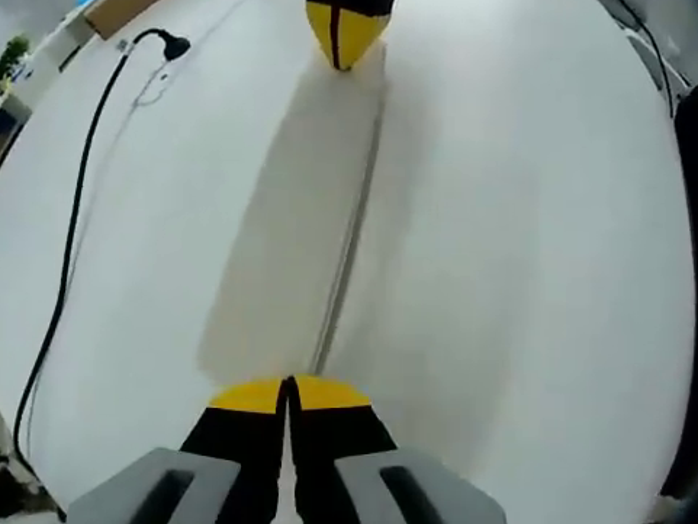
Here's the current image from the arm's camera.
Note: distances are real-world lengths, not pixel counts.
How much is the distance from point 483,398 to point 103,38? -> 868 mm
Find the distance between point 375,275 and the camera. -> 160 mm
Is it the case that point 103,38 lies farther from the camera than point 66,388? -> Yes
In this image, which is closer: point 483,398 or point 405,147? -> Point 483,398
